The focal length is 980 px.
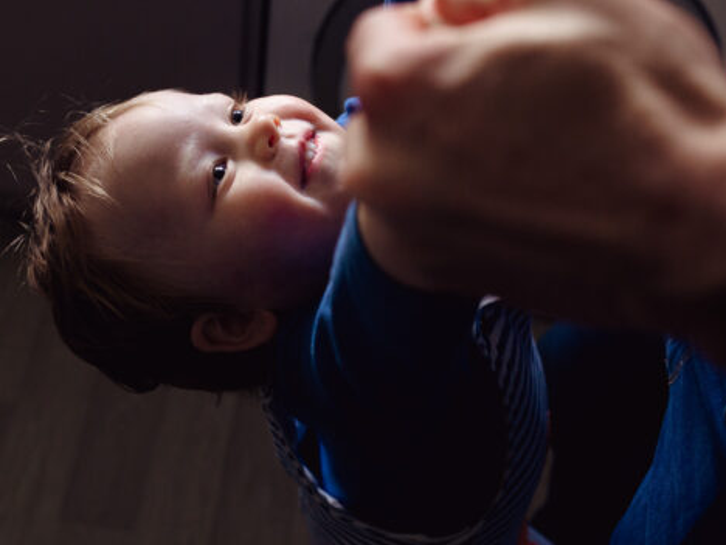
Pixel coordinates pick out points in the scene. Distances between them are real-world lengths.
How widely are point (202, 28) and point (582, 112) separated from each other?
41.3 inches

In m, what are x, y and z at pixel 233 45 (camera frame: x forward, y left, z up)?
(1.28, 0.17, 0.30)

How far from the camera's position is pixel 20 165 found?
143cm

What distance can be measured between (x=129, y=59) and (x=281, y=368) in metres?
0.76

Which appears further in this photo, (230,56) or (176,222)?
(230,56)

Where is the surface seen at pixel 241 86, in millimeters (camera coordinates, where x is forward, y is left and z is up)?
(1344, 168, 257)

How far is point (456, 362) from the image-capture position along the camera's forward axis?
0.48 m

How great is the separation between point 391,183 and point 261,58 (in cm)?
109

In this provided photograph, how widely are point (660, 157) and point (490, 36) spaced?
57 mm

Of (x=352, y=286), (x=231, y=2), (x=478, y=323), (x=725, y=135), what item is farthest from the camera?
(x=231, y=2)

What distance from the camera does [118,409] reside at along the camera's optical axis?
1.40m

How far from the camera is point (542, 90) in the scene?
10.7 inches

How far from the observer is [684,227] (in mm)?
262

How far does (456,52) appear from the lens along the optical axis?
0.28 meters

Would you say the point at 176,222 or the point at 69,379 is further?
the point at 69,379

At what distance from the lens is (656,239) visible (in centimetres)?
26

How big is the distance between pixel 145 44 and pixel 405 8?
101cm

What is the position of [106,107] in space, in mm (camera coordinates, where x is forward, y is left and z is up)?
(793, 211, 136)

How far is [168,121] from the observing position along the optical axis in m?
0.70

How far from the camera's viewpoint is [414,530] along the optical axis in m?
0.69

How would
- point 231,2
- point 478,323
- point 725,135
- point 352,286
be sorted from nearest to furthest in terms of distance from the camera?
1. point 725,135
2. point 352,286
3. point 478,323
4. point 231,2

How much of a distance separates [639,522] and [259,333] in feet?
0.92

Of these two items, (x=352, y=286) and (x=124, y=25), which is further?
(x=124, y=25)
